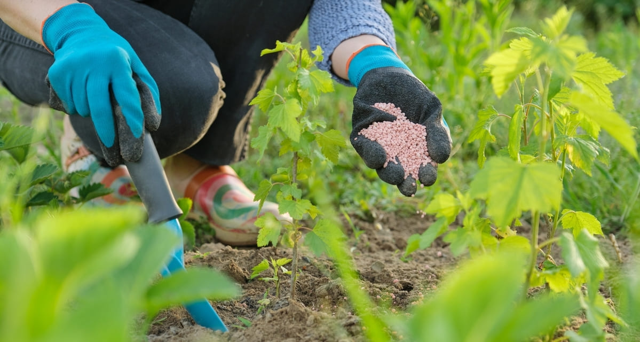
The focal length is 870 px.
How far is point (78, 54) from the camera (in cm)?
99.8
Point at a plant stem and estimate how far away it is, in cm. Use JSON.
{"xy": [295, 228], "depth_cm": 98.4}
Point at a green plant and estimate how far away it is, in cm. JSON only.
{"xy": [295, 147], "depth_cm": 95.7}
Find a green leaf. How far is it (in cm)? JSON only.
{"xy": [516, 188], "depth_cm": 76.0}
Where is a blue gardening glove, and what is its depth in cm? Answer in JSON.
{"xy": [405, 96], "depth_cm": 110.3}
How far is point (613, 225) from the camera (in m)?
1.292
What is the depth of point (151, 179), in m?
0.974
